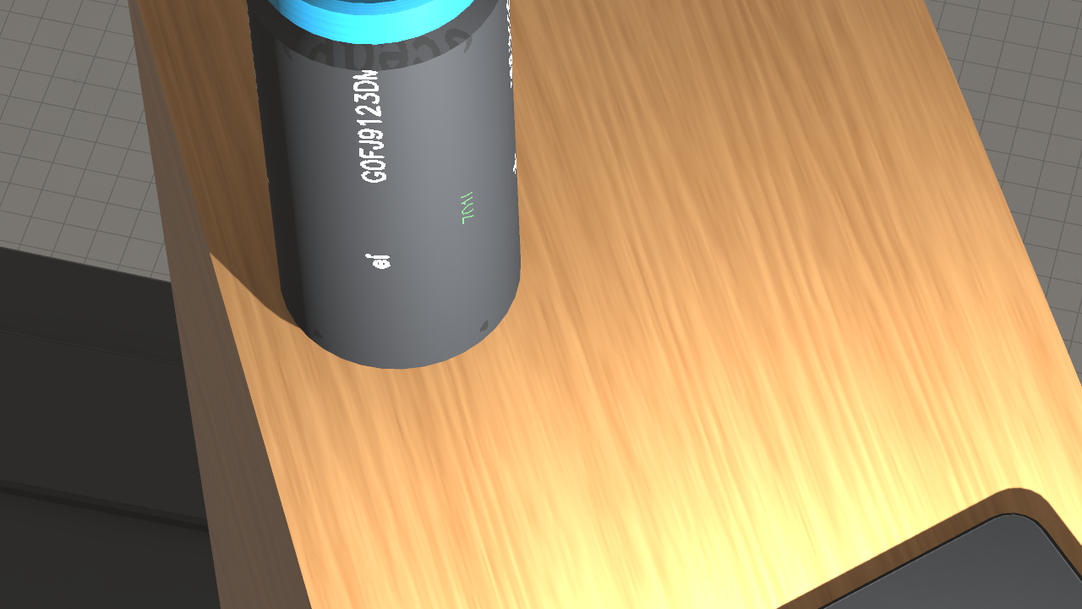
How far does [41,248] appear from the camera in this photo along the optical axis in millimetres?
2667

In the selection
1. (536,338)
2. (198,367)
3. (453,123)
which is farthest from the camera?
(198,367)

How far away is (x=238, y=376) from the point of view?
1241 mm

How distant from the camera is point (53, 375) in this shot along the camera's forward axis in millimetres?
1860

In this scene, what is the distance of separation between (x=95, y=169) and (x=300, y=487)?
1518 millimetres

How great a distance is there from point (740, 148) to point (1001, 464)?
0.393ft

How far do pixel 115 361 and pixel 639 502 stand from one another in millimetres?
699

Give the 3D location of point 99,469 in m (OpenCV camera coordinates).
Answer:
(-0.173, 0.065, 1.835)

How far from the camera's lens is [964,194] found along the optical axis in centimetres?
124.5

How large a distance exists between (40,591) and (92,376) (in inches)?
3.76

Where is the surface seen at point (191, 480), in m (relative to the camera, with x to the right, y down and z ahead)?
(-0.137, 0.069, 1.831)

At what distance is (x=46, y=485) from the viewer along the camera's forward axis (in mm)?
1831

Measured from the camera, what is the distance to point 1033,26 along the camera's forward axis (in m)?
2.741

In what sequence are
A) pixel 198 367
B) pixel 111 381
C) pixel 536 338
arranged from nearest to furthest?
pixel 536 338, pixel 198 367, pixel 111 381

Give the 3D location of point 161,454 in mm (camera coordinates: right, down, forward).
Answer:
(-149, 59, 1838)

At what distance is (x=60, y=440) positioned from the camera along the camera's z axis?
184.3 centimetres

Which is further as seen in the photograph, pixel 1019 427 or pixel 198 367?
pixel 198 367

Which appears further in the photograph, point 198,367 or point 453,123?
point 198,367

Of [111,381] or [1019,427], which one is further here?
[111,381]

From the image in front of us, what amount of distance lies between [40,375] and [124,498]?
69mm

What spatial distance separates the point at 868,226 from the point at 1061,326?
1.397 m

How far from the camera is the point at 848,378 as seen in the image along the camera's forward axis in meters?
1.213

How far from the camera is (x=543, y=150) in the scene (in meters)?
1.256
